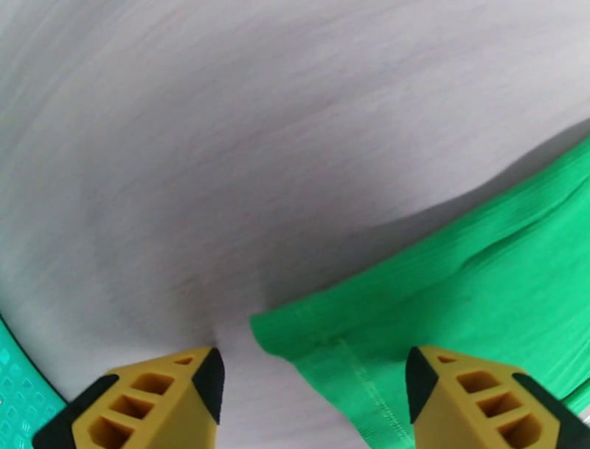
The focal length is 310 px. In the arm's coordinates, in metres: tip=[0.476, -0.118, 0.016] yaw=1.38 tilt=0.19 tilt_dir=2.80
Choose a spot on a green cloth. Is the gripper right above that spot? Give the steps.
Green cloth: pixel (494, 287)
Spot straight below the gripper: (311, 368)
Error right in the image ≈ 0.060 m
Error up in the image ≈ 0.026 m
Image right, in the arm's axes = (cos(yaw), sin(yaw)) = (cos(1.38), sin(1.38)) = (0.190, 0.982)
Image up, in the arm's axes = (-sin(yaw), cos(yaw)) = (-0.982, 0.190)
Move = error right × image right + error up × image up = 0.060 × (0.190, 0.982) + 0.026 × (-0.982, 0.190) = (-0.014, 0.064) m
Target = tip + move = (0.476, -0.118) + (-0.014, 0.064) = (0.462, -0.054) m
Distance to move = √((-0.014)² + 0.064²) = 0.066 m
Lined up (within 0.02 m)? 0.066 ≥ 0.02, so no
